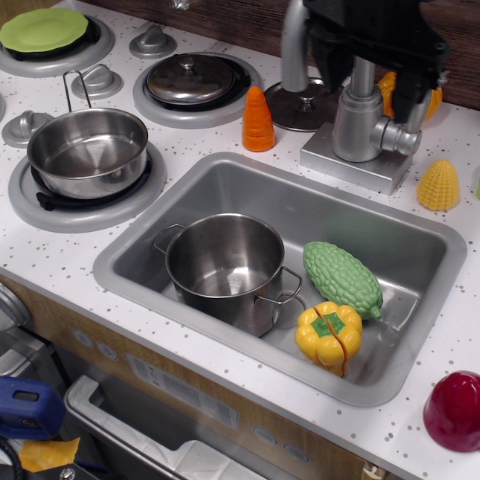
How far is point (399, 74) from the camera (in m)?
0.36
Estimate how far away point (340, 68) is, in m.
0.42
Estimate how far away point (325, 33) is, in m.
0.38
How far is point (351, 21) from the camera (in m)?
0.35
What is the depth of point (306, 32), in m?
0.38
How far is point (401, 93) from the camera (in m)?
0.37
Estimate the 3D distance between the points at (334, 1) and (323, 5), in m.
0.007
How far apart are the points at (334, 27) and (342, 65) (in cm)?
4.3
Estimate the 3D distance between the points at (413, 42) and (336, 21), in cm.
4.9
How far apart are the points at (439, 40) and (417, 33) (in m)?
0.01
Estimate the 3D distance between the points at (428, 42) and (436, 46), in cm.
0.5
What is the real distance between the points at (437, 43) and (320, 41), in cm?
7.7
